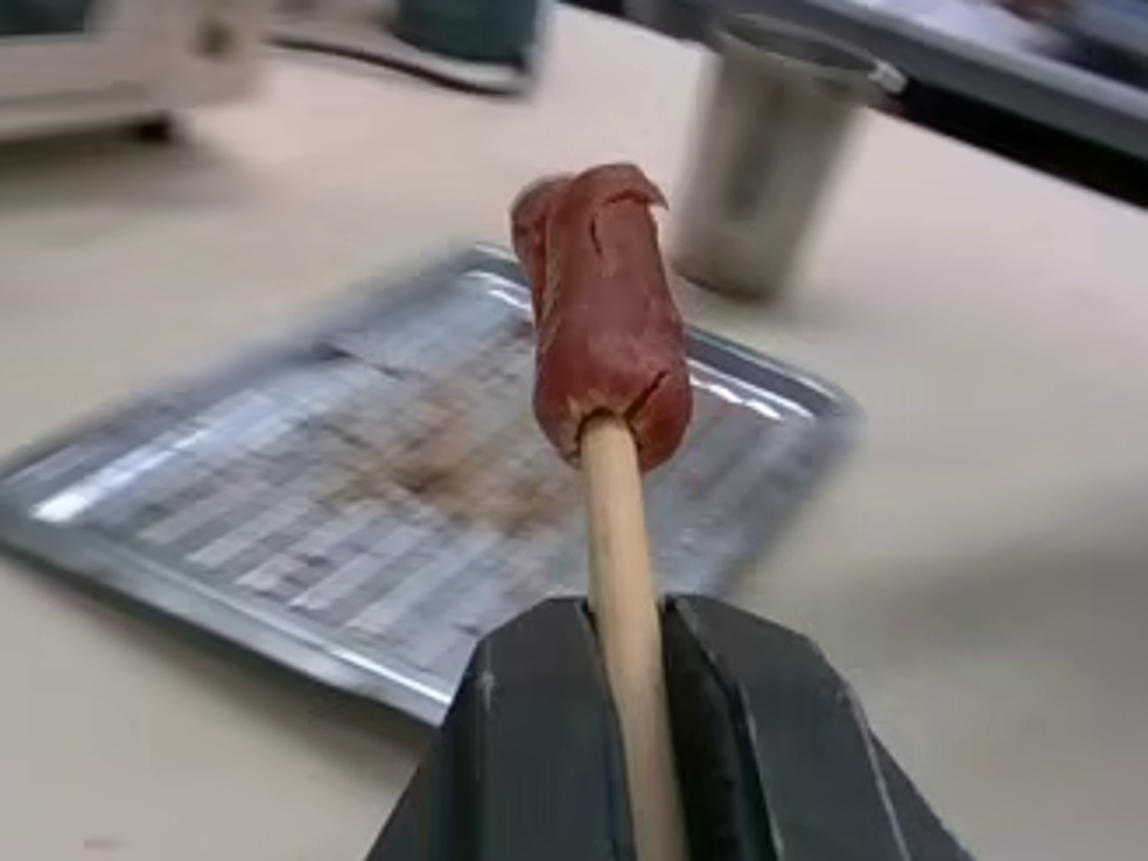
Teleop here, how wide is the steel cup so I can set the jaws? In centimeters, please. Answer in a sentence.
My estimate is 5.0 centimetres.

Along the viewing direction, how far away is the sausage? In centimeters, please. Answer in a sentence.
I'd say 14.3 centimetres.

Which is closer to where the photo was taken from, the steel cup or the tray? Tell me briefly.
Should be the tray.

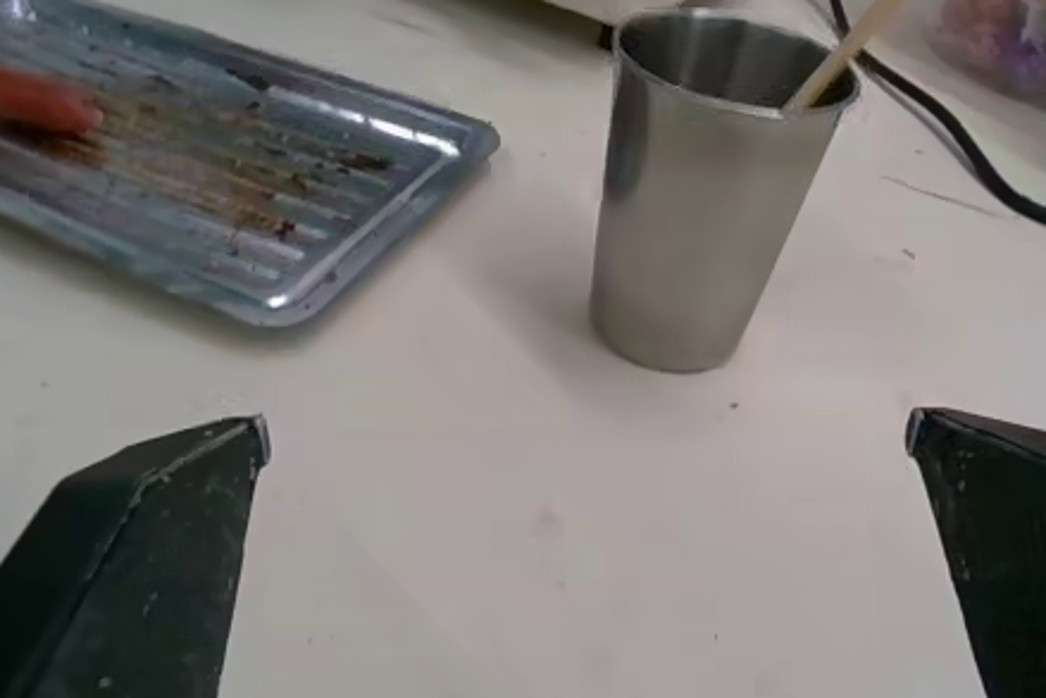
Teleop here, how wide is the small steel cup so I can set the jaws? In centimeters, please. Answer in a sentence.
My estimate is 5.2 centimetres.

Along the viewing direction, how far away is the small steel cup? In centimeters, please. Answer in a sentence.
I'd say 23.6 centimetres.

